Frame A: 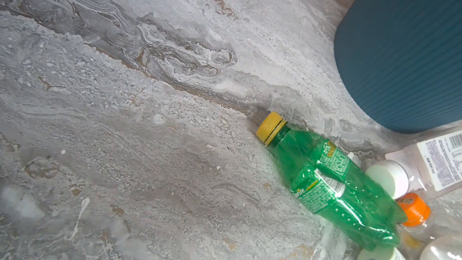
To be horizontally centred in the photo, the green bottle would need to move left.
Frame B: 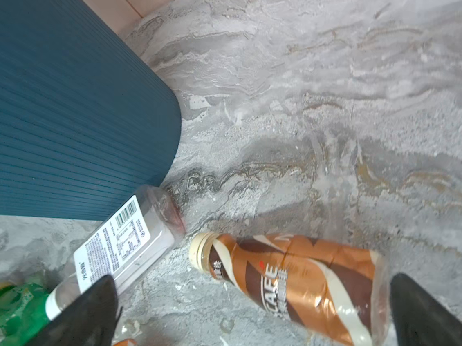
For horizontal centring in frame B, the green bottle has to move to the right.
